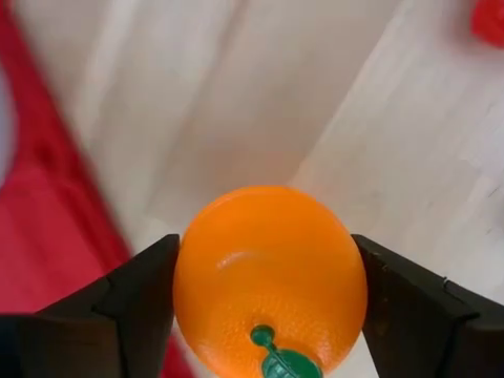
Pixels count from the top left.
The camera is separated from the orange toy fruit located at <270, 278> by 0.076 m.
